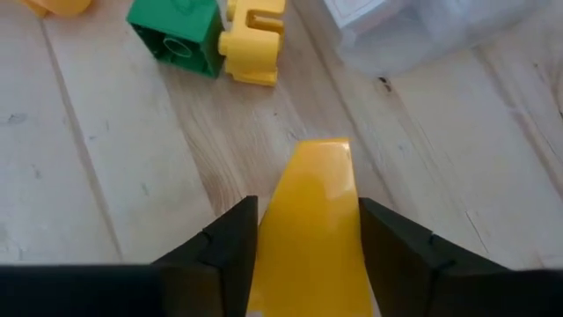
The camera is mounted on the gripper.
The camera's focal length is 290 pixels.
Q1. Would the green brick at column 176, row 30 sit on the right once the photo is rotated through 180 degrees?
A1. yes

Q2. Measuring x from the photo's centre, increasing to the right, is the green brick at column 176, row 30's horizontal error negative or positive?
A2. negative

